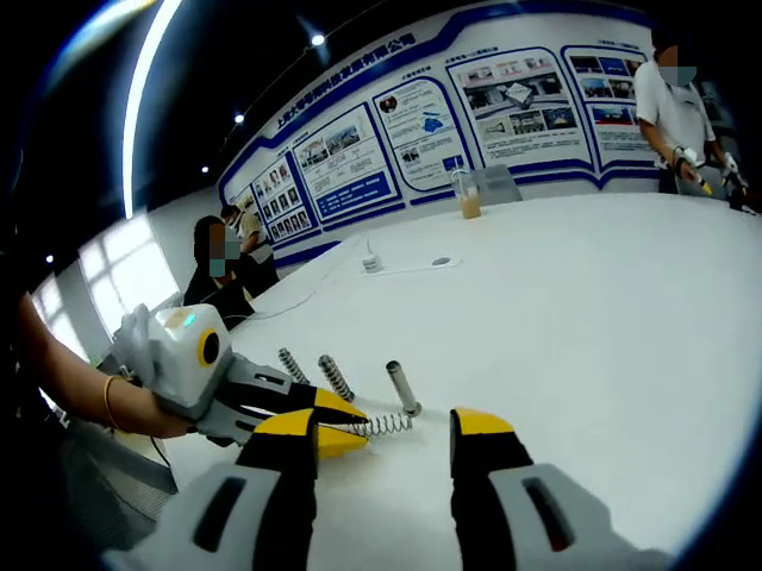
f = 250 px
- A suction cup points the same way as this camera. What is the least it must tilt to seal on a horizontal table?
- 70 deg.
